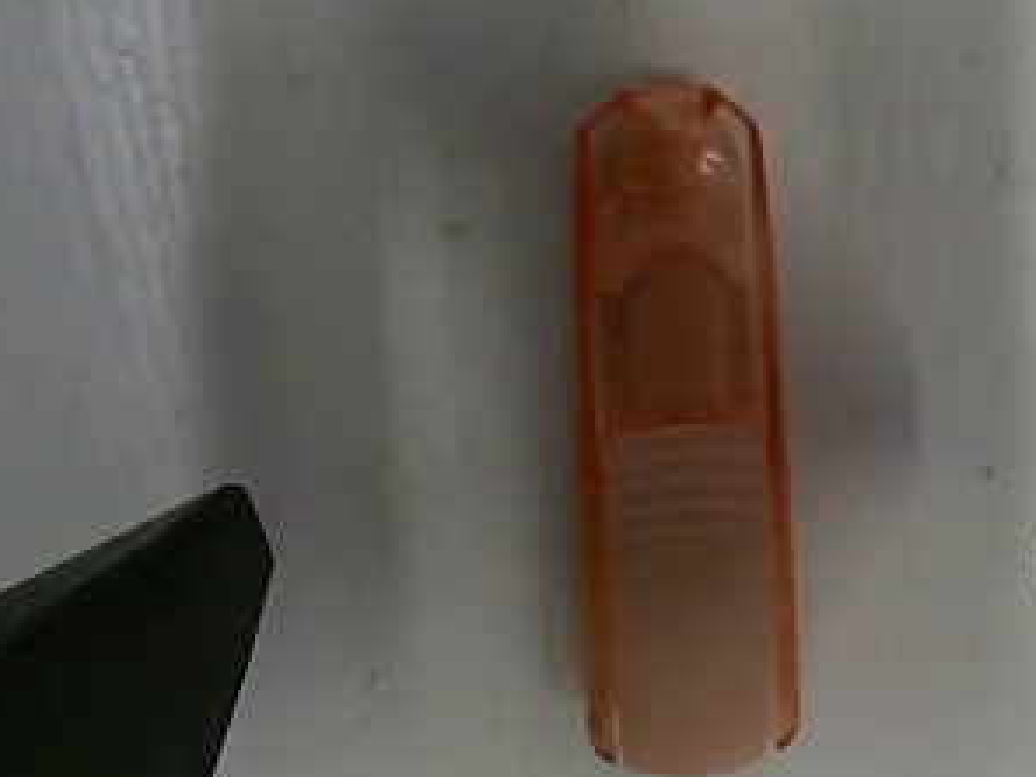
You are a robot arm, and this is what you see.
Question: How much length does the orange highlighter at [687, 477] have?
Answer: approx. 8.4 cm

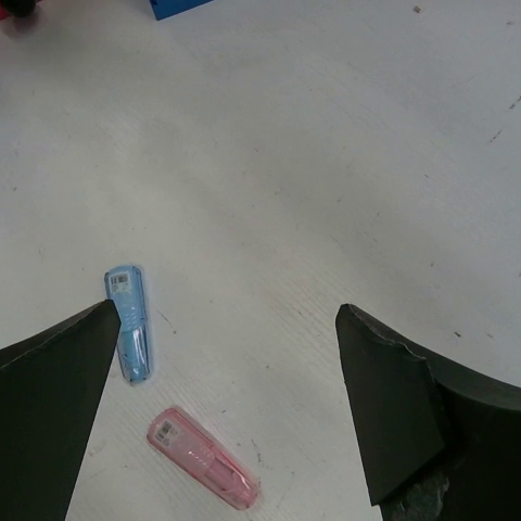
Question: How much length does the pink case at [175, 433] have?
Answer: approx. 8.4 cm

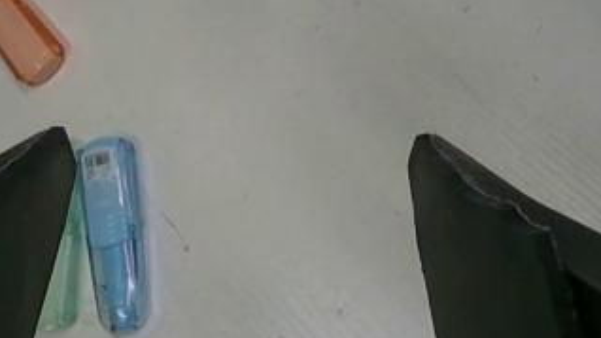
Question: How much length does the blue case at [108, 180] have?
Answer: approx. 8.5 cm

